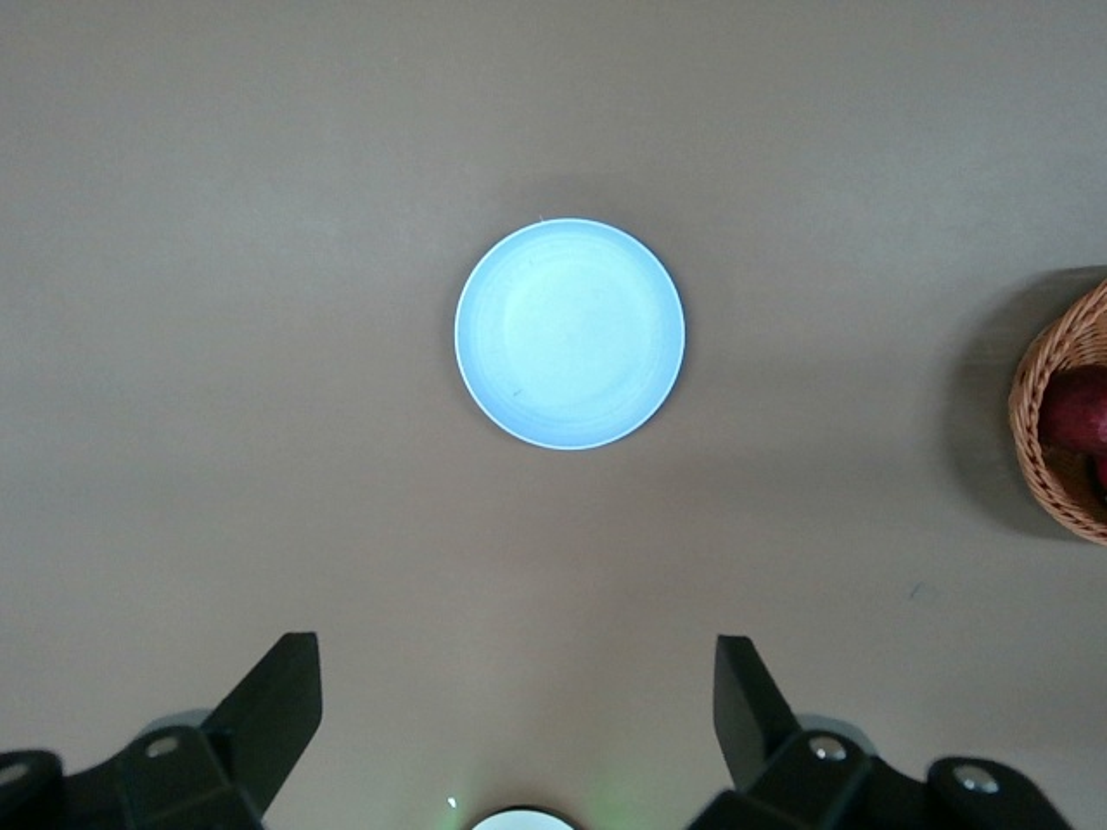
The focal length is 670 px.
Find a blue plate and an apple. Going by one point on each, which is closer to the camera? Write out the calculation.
Blue plate: at (573, 334), depth: about 60.1 cm
Apple: at (1081, 417), depth: about 51.5 cm
Comparison: 51.5 < 60.1
Answer: apple
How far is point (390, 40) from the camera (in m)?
0.563
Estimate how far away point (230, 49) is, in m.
0.569
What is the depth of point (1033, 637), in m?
0.646
